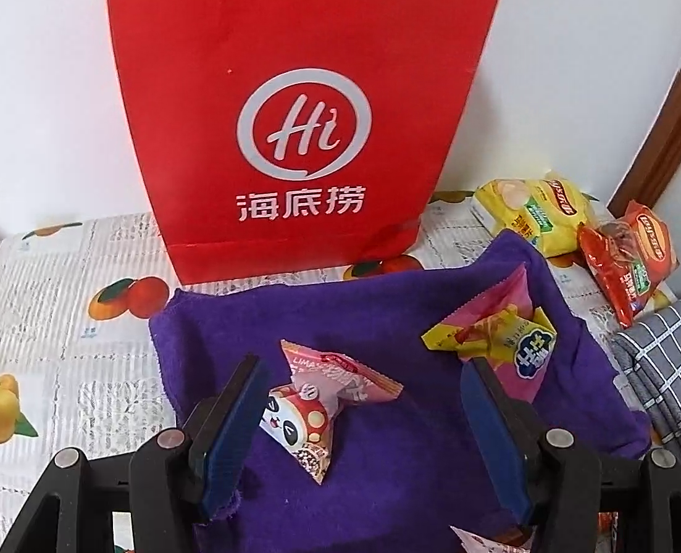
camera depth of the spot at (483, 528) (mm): 192
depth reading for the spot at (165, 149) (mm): 213
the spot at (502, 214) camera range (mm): 382
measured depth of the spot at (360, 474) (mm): 230
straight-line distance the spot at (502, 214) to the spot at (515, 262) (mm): 71
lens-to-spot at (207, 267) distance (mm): 315
